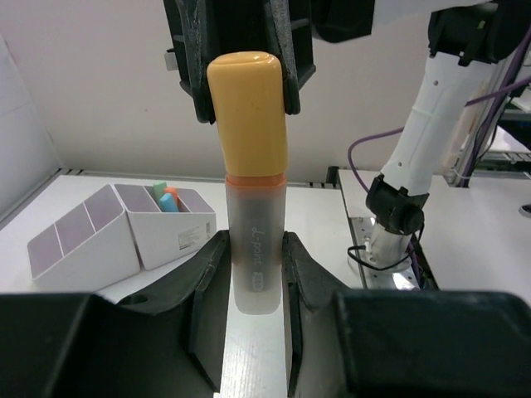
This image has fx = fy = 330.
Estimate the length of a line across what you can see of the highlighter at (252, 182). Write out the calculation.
True size ≈ 2.2 cm
Opposite edges: (226, 184), (285, 180)
Size in the image = sqrt((285 - 226)^2 + (184 - 180)^2) = 59 px
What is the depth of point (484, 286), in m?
0.551
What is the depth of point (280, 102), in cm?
10.5
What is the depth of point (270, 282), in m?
0.145
